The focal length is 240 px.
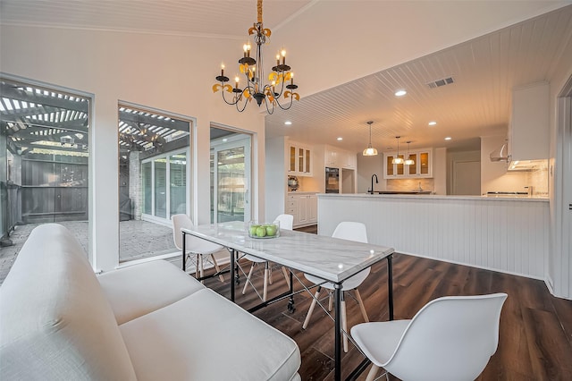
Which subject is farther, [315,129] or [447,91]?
[315,129]

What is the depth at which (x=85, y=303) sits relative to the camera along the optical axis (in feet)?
2.36

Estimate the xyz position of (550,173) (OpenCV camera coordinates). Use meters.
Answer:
(3.14, -0.20, 2.81)

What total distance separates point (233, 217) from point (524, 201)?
429 centimetres

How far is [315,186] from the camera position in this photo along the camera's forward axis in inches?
289

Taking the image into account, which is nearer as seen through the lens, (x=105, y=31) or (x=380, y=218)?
(x=105, y=31)

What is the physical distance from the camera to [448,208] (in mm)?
3701

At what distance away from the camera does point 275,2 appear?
9.55 feet

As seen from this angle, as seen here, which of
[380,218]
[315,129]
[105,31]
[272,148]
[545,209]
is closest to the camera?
[105,31]

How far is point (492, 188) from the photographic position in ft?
18.1

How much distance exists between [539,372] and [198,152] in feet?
12.2

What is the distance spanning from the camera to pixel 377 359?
1025 mm

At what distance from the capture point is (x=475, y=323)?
853 millimetres

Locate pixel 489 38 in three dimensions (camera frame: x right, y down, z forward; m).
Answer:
(1.84, -1.38, 2.15)

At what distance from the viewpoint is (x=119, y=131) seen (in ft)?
8.93

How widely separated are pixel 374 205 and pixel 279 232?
9.38 ft

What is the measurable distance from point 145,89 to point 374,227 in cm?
417

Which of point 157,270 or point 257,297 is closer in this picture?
point 157,270

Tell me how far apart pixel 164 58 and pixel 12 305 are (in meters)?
3.09

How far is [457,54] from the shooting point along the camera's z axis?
2.42 meters

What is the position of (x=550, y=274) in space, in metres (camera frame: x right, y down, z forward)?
(3.08, 0.97, 2.76)

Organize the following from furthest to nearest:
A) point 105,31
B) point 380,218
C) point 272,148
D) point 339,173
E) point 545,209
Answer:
point 339,173 → point 272,148 → point 380,218 → point 545,209 → point 105,31

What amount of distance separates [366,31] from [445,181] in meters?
6.12
